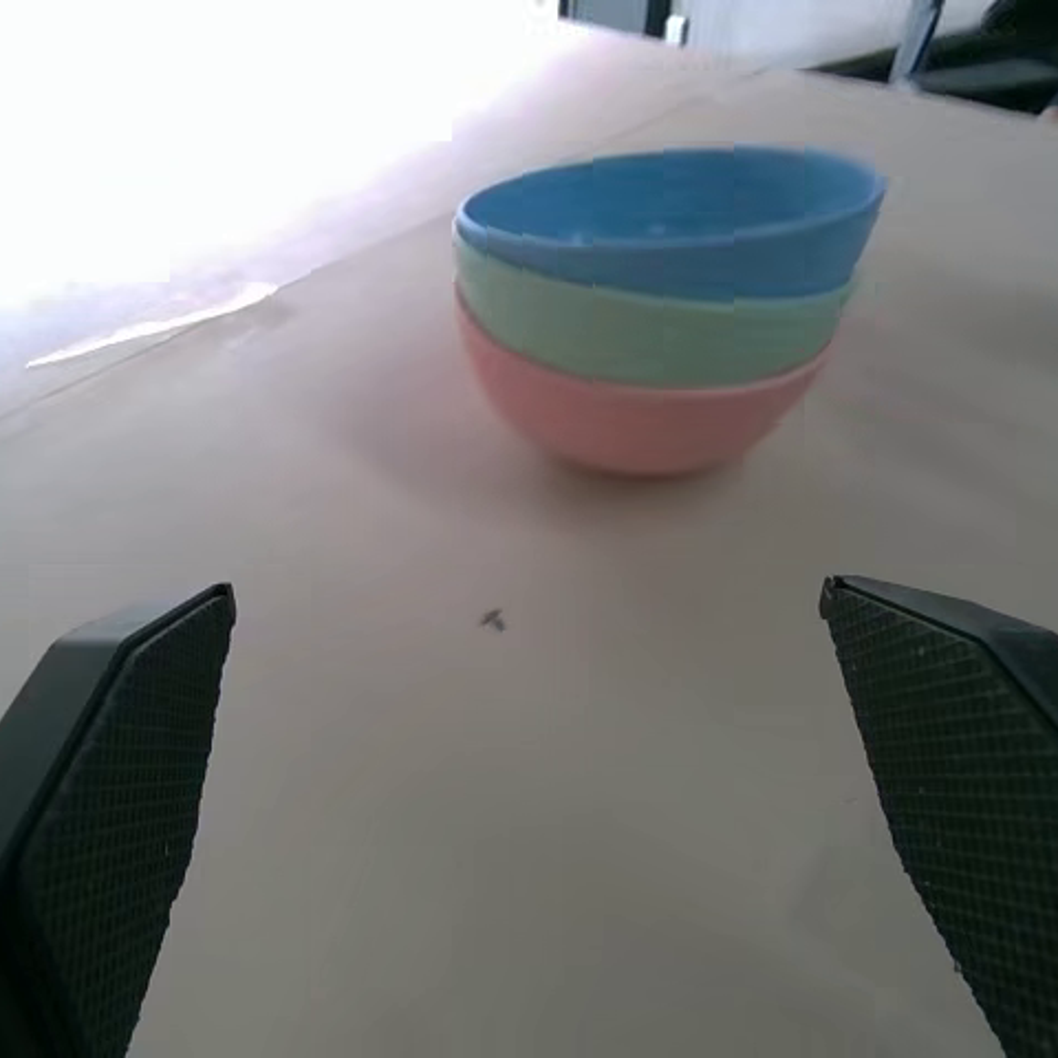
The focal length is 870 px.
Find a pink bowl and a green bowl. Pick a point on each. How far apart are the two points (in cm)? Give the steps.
Pink bowl: at (638, 417), depth ≈ 26.2 cm
Green bowl: at (651, 329), depth ≈ 24.3 cm
Difference across the image ≈ 2.2 cm
Depth difference = 26.2 - 24.3 = 1.9 cm
Total distance = sqrt(difference across the image^2 + depth difference^2) = sqrt(2.2^2 + 1.9^2) = 2.9 cm
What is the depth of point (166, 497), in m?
0.294
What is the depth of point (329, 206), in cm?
49.2
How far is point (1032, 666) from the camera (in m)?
0.071
